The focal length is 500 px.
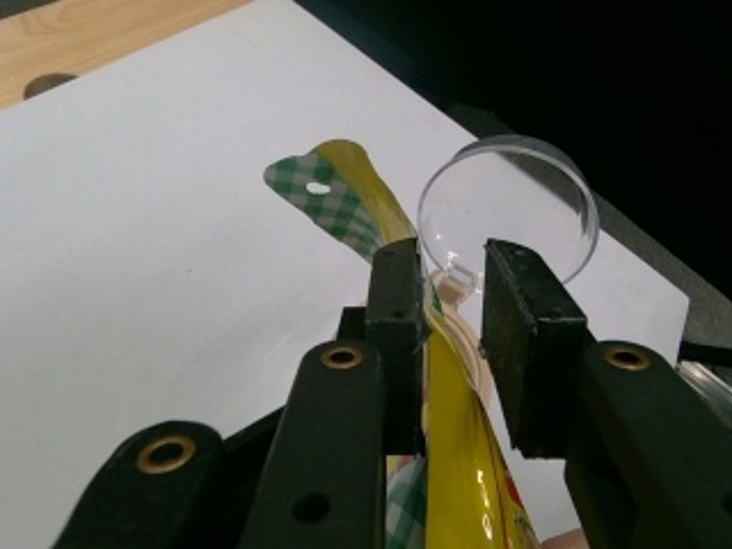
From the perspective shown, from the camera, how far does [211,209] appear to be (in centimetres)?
34.8

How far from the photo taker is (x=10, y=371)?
0.871 ft

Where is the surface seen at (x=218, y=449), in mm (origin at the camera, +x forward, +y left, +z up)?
(62, 18, -22)

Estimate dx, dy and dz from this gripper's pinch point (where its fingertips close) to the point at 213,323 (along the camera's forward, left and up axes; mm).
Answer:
(199, 110, -28)

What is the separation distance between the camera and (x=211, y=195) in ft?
1.161

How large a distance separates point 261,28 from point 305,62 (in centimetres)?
5.2

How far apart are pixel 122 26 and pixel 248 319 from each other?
0.983 ft

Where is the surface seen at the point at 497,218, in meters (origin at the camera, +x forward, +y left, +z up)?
(0.220, -0.059, 0.025)

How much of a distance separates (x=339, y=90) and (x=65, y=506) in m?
0.364

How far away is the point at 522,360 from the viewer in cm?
7.9

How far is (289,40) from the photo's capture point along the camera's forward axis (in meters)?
0.463

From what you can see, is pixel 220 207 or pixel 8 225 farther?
pixel 220 207

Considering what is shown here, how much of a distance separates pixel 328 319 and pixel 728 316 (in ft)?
5.183

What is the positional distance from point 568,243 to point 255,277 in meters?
0.202

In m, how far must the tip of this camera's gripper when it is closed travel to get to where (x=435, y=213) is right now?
0.118

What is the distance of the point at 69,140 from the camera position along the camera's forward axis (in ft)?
1.125

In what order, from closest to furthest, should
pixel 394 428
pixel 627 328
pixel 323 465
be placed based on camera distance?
pixel 323 465
pixel 394 428
pixel 627 328

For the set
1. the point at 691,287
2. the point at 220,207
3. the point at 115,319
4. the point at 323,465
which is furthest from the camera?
the point at 691,287

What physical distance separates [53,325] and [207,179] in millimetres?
136

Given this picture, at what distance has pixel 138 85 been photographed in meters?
0.384

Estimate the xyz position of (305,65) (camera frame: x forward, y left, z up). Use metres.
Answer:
(0.452, 0.054, 0.189)

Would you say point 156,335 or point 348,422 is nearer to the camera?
point 348,422

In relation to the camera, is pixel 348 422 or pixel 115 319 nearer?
pixel 348 422

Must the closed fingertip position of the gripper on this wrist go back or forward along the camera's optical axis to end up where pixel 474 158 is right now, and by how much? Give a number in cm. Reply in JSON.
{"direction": "forward", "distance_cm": 9.4}

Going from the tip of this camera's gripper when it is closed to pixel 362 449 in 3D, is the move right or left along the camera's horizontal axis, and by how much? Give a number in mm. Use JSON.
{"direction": "left", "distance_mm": 19}

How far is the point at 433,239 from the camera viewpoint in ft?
0.753

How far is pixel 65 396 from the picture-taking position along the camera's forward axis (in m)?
0.267
